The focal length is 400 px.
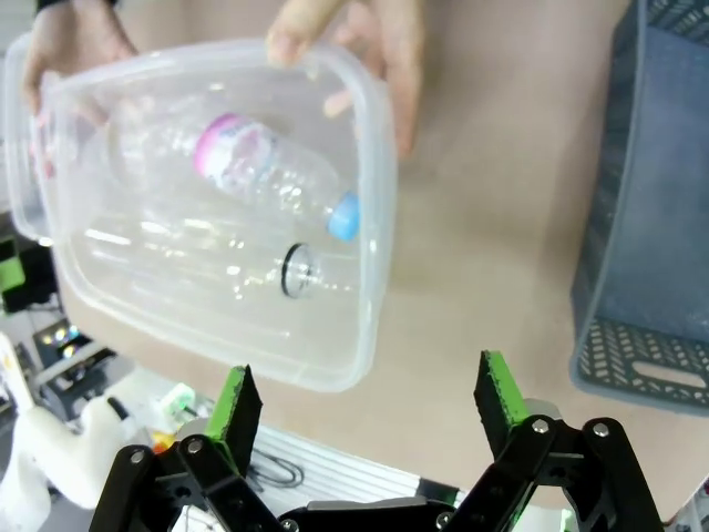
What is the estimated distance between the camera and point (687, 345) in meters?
0.30

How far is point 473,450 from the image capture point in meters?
0.45

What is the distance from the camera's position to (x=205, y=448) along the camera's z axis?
0.09m

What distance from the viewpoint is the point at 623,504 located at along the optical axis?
64mm

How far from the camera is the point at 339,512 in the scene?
7.4 cm

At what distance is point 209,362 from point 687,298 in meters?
0.62

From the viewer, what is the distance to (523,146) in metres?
0.32

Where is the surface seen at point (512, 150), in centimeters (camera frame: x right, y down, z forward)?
(14.0, -11.0, 32.8)

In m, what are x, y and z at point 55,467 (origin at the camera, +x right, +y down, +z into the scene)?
(-0.549, 0.354, 0.528)

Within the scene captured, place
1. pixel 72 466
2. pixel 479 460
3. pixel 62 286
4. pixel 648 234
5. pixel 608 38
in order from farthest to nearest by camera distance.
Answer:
1. pixel 62 286
2. pixel 72 466
3. pixel 479 460
4. pixel 648 234
5. pixel 608 38

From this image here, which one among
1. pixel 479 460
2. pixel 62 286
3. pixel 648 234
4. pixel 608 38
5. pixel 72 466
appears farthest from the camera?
pixel 62 286

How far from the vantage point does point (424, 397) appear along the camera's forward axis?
449 millimetres

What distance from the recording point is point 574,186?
1.037 ft

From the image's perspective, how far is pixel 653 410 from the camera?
1.135ft

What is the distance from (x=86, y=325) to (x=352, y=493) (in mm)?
667

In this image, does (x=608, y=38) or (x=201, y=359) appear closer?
(x=608, y=38)

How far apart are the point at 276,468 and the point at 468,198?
0.75 metres

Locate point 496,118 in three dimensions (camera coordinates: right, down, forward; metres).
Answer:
(0.126, -0.139, 0.323)

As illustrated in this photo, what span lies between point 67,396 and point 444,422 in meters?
2.81

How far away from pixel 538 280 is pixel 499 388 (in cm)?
27.7

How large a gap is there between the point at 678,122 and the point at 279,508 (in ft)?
3.55

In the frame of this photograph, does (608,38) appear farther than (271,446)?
No

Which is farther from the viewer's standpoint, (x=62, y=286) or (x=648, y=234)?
(x=62, y=286)
